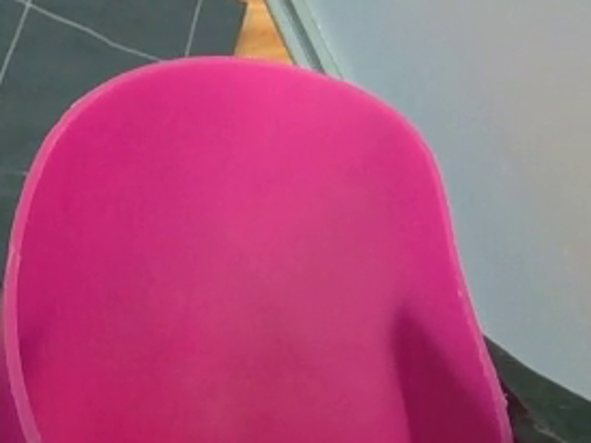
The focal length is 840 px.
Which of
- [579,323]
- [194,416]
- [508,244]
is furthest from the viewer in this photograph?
[508,244]

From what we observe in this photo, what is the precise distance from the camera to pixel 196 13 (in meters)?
0.46

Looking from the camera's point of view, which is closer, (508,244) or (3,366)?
(3,366)

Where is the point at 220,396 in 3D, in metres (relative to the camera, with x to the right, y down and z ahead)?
(-0.015, 0.034, 0.160)

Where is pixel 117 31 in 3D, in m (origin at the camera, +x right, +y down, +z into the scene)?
(-0.094, -0.100, 0.435)

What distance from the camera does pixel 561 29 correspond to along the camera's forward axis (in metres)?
0.40

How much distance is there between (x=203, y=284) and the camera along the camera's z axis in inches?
6.03

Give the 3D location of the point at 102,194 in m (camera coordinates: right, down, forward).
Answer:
(-0.031, -0.004, 0.133)

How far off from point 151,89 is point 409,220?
0.149 ft

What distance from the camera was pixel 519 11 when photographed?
0.42m

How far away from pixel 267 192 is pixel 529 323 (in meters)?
0.33

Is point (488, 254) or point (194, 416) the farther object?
point (488, 254)

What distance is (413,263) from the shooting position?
0.13 meters

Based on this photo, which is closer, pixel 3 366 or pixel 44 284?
pixel 3 366

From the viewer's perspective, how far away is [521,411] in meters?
0.10

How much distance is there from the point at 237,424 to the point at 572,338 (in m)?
0.30

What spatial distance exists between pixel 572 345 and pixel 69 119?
354 millimetres

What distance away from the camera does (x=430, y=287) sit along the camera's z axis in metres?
0.13

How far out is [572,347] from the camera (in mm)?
421

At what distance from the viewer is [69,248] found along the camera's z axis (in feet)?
0.44

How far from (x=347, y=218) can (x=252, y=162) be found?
0.062 ft

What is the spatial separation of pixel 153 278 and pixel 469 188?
1.143ft

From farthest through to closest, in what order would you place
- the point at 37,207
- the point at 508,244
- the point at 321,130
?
the point at 508,244
the point at 321,130
the point at 37,207
